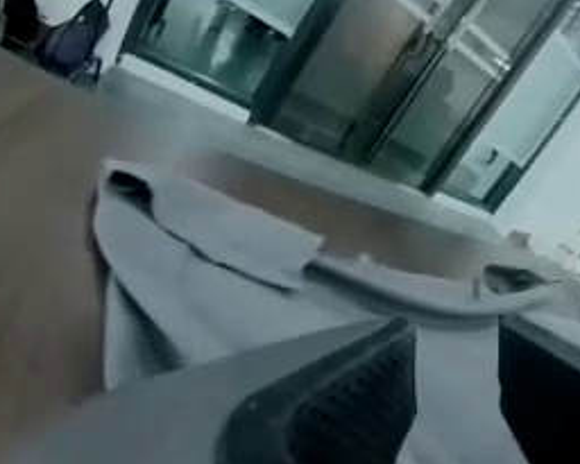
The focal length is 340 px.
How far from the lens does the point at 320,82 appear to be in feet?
7.323

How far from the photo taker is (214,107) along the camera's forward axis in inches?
89.94

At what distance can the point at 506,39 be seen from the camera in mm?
1969

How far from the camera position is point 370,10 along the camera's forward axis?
1.892 m

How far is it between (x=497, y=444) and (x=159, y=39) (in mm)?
2520

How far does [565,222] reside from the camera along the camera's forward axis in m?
3.012

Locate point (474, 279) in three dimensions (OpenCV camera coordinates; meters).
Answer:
(0.243, 0.076, 0.432)

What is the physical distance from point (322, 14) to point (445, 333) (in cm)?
212.7

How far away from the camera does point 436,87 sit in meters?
2.249

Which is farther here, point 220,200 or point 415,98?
point 415,98

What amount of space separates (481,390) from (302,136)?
238.0 centimetres

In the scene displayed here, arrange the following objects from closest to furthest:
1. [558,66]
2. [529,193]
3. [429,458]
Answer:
1. [429,458]
2. [558,66]
3. [529,193]

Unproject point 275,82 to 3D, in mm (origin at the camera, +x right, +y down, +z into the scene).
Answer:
(-141, -931, 2158)

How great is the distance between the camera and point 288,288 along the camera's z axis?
31.6cm

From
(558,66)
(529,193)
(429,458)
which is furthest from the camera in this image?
(529,193)

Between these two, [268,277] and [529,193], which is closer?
[268,277]

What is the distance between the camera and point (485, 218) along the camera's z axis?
123.37 inches

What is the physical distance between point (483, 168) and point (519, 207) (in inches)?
21.46

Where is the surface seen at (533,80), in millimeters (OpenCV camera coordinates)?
(2010, -1281, 2218)

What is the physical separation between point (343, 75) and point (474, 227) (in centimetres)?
185.2

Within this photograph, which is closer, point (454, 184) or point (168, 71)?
point (168, 71)

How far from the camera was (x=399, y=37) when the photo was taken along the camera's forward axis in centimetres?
200.7

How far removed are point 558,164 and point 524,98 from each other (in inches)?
29.53
